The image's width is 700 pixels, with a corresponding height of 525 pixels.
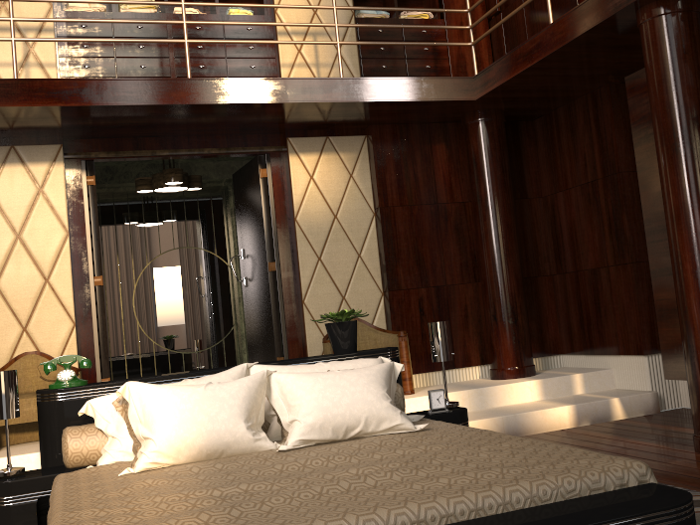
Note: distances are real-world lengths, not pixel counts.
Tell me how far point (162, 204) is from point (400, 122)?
2.56 meters

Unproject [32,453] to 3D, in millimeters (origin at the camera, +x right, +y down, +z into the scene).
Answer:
(-1720, 1037, 4961)

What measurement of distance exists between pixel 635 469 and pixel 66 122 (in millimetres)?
4391

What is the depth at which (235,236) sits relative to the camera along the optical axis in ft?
25.8

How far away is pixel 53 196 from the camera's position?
19.1 feet

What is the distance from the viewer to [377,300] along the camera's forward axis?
252 inches

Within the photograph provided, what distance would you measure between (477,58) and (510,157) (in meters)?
0.85

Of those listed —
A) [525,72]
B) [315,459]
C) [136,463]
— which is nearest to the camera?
[315,459]

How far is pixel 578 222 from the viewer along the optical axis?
6300 mm

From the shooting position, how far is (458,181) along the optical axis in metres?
6.56

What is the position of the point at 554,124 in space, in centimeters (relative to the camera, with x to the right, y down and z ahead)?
(153, -103, 650)

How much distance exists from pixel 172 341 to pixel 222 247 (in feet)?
3.08

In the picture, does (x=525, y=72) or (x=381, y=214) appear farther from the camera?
(x=381, y=214)

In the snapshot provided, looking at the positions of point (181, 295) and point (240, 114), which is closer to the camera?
point (240, 114)

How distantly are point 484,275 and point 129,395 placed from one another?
11.8 feet

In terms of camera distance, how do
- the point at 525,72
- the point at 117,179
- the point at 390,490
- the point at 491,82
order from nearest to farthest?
the point at 390,490, the point at 525,72, the point at 491,82, the point at 117,179

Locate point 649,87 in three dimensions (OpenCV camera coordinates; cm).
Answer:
(150, -88, 430)

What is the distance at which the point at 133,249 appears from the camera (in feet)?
25.6

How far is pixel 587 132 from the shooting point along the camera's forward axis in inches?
239

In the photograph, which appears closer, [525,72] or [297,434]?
[297,434]

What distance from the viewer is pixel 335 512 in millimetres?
2050

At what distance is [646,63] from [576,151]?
6.40 feet

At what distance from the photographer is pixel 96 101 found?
5224 millimetres
